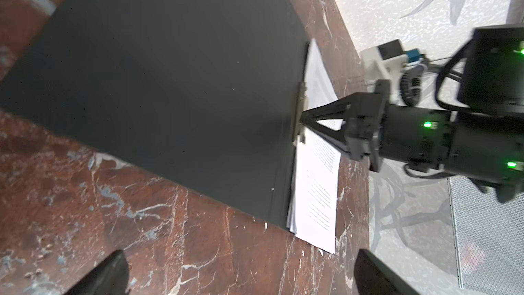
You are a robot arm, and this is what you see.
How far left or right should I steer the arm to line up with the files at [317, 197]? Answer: 141 millimetres right.
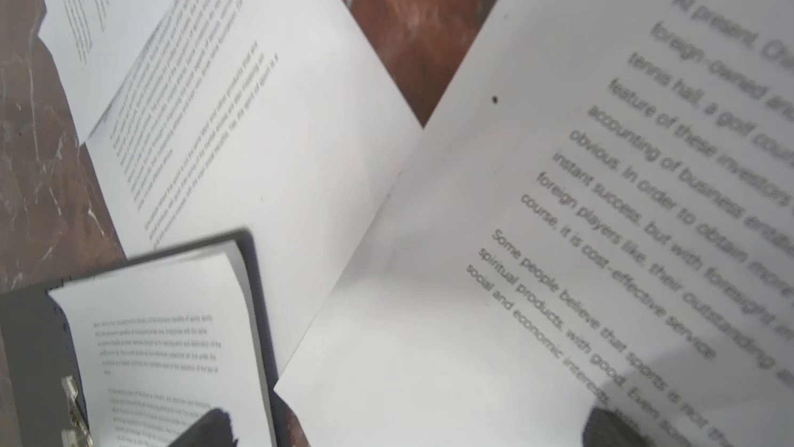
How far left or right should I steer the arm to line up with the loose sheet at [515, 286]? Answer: 33 millimetres right.
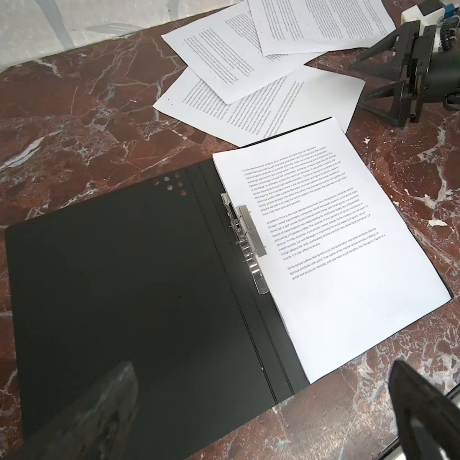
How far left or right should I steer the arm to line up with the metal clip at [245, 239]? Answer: 18 millimetres left.
